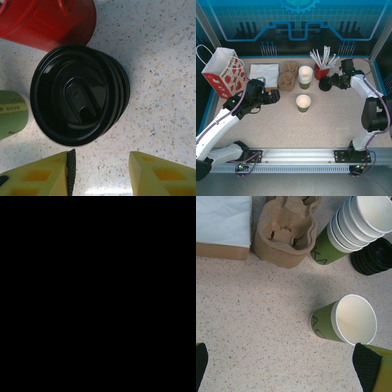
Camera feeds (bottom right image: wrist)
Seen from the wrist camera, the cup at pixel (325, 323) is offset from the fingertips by 8.0 cm to the right.
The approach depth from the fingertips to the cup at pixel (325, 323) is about 15.9 cm.
